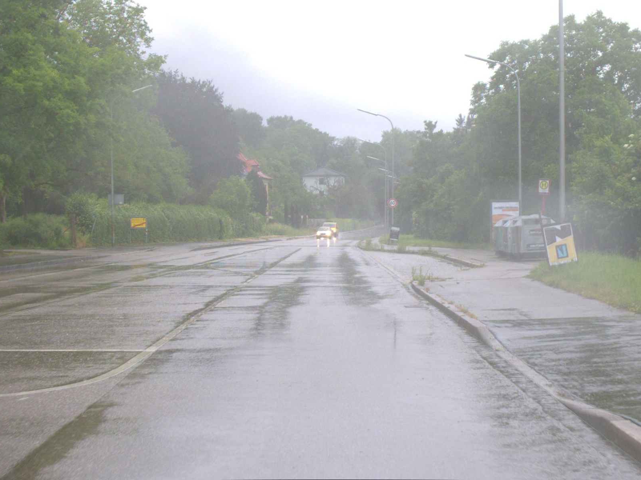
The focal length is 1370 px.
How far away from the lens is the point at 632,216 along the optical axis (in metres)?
44.5

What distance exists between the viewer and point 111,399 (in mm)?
11299

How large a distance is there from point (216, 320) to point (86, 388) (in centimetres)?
798

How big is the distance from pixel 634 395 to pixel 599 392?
25.7 inches

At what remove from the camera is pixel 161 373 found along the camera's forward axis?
509 inches

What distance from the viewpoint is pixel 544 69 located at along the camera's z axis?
230ft

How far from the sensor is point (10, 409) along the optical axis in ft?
35.7

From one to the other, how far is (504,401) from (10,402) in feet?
13.0

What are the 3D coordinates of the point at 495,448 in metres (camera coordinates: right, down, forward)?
(1.15, 1.35, 8.98)

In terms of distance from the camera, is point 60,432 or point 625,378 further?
point 625,378

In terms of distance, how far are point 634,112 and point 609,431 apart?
54.1 meters

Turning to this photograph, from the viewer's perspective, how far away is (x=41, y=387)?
11348 millimetres

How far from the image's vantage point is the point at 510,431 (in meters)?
9.75

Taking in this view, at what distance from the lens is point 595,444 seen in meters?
9.16

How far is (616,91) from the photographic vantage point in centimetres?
7297

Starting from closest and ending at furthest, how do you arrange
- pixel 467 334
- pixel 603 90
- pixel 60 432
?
1. pixel 60 432
2. pixel 467 334
3. pixel 603 90

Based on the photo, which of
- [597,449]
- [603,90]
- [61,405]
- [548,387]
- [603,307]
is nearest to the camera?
[597,449]

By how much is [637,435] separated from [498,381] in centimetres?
369

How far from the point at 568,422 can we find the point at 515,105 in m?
61.1

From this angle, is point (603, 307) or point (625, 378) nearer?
point (625, 378)

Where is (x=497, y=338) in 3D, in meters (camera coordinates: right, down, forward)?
(2.11, 1.17, 16.34)

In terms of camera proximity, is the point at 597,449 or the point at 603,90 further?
the point at 603,90

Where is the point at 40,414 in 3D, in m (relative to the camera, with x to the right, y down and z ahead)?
(-2.19, 1.36, 10.77)
